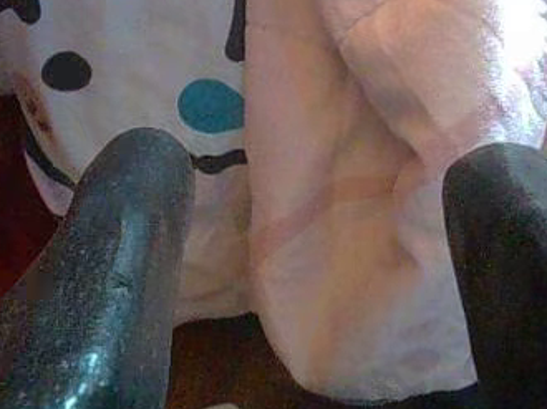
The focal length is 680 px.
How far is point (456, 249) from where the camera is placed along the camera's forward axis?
0.100 meters

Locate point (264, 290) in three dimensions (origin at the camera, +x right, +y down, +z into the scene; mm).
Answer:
(-5, 36, 288)

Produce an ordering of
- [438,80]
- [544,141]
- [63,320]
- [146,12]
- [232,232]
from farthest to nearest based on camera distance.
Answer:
[232,232] → [146,12] → [544,141] → [438,80] → [63,320]

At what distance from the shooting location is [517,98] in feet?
0.578

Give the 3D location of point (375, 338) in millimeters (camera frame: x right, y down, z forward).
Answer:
(34, 46, 238)

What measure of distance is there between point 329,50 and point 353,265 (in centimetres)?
7.4

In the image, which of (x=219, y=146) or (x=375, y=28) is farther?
(x=219, y=146)

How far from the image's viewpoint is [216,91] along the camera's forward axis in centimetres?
26.5

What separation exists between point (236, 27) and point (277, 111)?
0.035m

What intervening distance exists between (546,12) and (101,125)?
0.184 metres

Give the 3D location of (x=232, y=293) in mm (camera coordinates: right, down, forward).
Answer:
(-22, 44, 345)

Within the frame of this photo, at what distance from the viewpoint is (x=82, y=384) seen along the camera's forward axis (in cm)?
5.7

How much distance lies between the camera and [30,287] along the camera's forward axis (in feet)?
0.217

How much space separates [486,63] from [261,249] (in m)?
0.140

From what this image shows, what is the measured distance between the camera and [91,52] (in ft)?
0.872

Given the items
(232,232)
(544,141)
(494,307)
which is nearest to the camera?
(494,307)

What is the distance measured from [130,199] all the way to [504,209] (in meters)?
0.045

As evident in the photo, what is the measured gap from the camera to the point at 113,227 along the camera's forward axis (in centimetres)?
7.2

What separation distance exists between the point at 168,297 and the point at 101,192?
15 mm

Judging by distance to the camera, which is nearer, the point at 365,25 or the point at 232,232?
the point at 365,25

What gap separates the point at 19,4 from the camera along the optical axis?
263 millimetres

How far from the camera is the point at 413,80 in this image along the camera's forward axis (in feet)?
0.564

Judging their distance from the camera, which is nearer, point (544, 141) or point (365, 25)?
point (365, 25)
